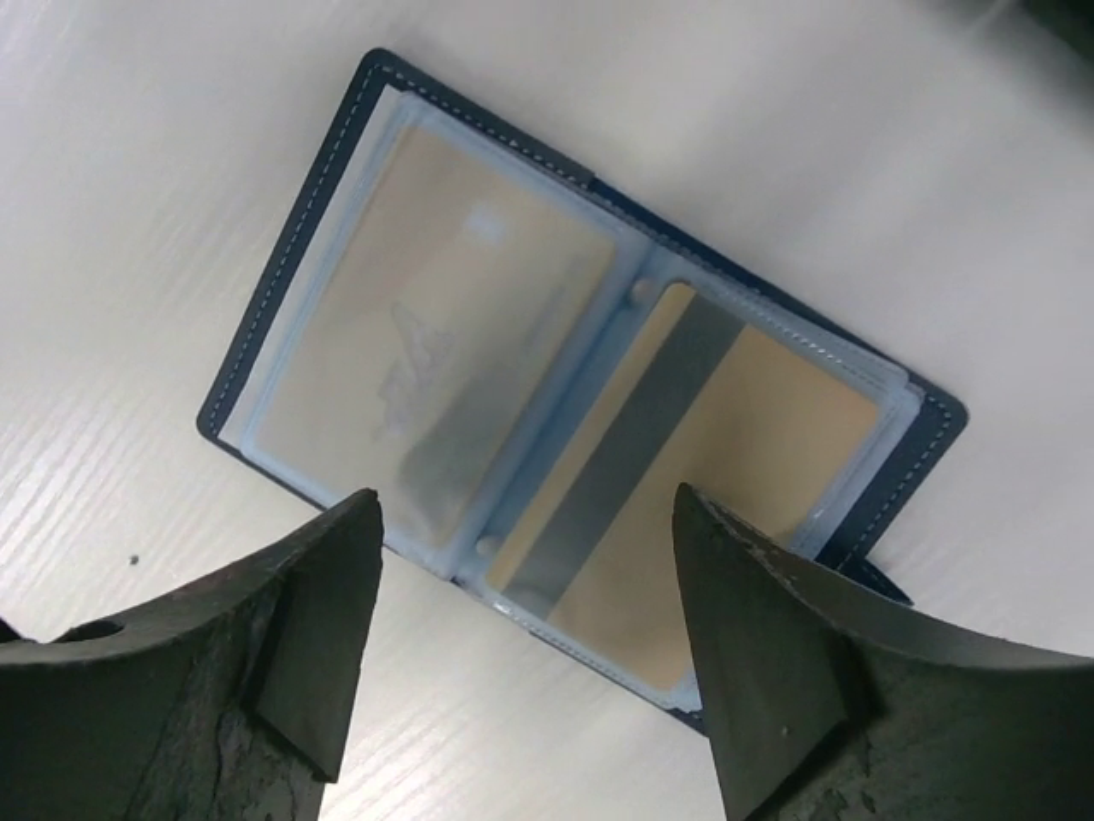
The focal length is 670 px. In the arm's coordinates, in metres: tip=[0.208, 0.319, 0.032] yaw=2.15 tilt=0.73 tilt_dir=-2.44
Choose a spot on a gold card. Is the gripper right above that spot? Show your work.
Gold card: pixel (711, 406)
Spot straight below the gripper: (535, 495)
Error right in the image ≈ 0.040 m
Error up in the image ≈ 0.023 m
Image right, in the arm's axes = (cos(yaw), sin(yaw)) = (cos(2.15), sin(2.15)) = (-0.547, 0.837)
Image up, in the arm's axes = (-sin(yaw), cos(yaw)) = (-0.837, -0.547)
Move = error right × image right + error up × image up = 0.040 × (-0.547, 0.837) + 0.023 × (-0.837, -0.547) = (-0.041, 0.021) m
Target = tip + move = (0.208, 0.319) + (-0.041, 0.021) = (0.167, 0.340) m
Length of the move = √((-0.041)² + 0.021²) = 0.046 m
Lined up (within 0.02 m)? 0.046 ≥ 0.02, so no
